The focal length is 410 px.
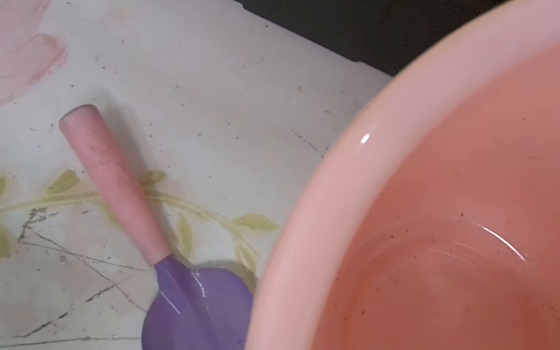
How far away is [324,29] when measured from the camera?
296 millimetres

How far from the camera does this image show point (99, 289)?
0.249 m

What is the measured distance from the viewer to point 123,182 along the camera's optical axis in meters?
0.244

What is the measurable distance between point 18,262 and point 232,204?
5.46 inches

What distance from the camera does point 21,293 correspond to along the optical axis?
0.242 meters

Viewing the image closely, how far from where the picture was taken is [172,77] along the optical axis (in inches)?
11.65

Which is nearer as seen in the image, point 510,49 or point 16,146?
point 510,49

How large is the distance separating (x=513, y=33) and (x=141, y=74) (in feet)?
0.849

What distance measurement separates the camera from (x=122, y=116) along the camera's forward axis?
283 millimetres

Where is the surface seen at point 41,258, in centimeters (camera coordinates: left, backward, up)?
(15.1, -24.9, -4.9)

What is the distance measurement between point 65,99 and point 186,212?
0.115 metres

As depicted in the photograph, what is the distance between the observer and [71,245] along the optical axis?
254 mm

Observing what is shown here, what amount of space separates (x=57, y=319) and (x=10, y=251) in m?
0.051

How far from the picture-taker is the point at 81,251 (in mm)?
254

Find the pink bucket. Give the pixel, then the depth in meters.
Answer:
(276, 317), 0.079 meters

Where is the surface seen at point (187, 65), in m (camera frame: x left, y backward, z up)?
(0.069, -0.300, 0.074)

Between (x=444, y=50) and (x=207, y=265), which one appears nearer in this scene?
(x=444, y=50)

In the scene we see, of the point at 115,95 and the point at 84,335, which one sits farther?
the point at 115,95
